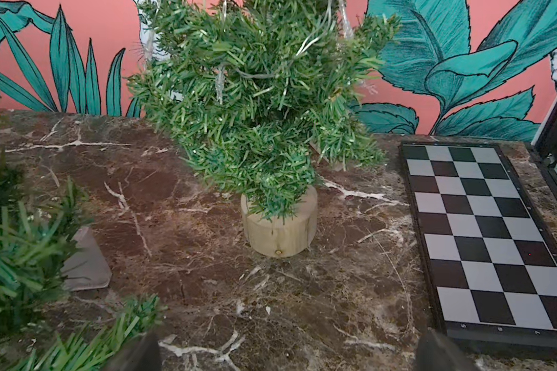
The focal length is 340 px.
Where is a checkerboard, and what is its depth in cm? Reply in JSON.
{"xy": [509, 303], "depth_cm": 33.1}
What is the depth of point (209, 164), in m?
0.271
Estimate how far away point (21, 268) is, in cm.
16.1
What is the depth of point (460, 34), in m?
0.518
